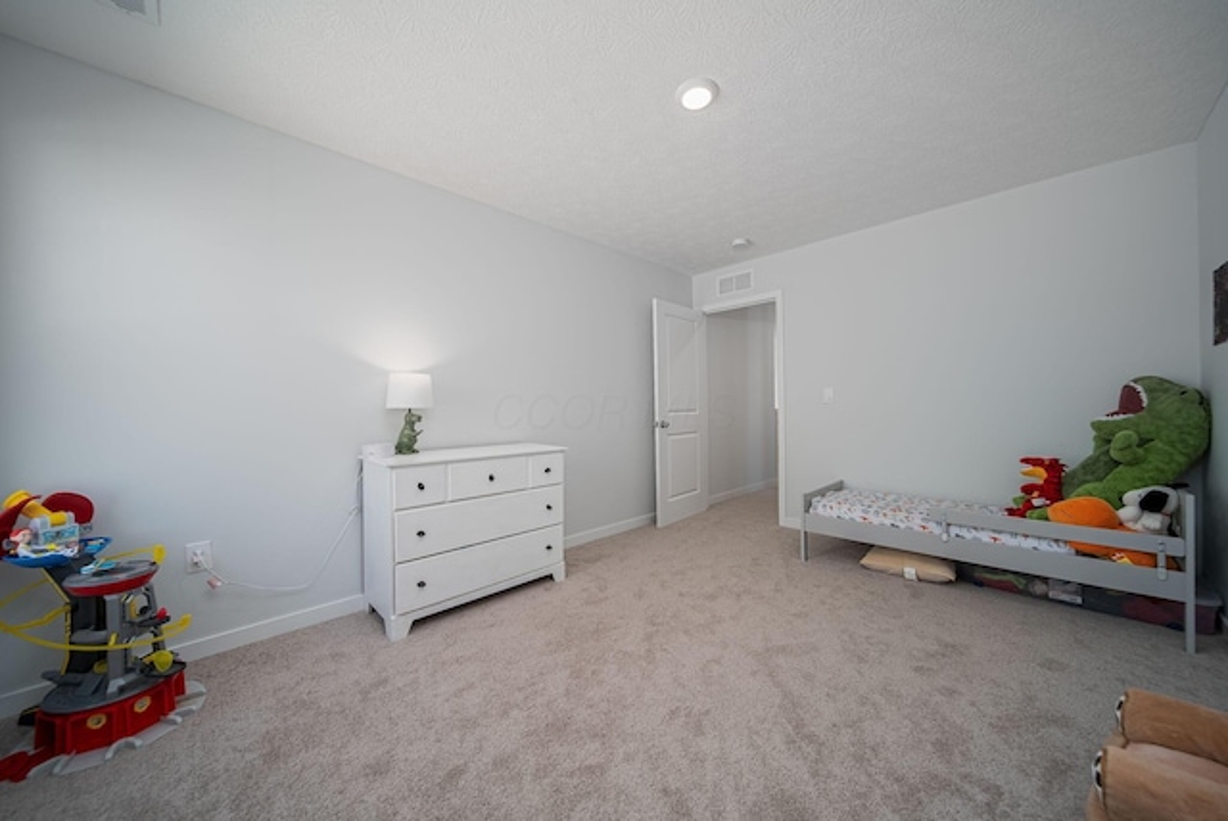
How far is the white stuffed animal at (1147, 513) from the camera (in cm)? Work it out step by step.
Edge pixels: (1117, 509), (1177, 509)
Actual size ≈ 27.5 cm
Apparent size = 1177 − 1117 = 60 px
Focal length ≈ 430 px
Depth = focal length × actual size ÷ apparent size = 430 × 27.5 ÷ 60 = 197.1 cm
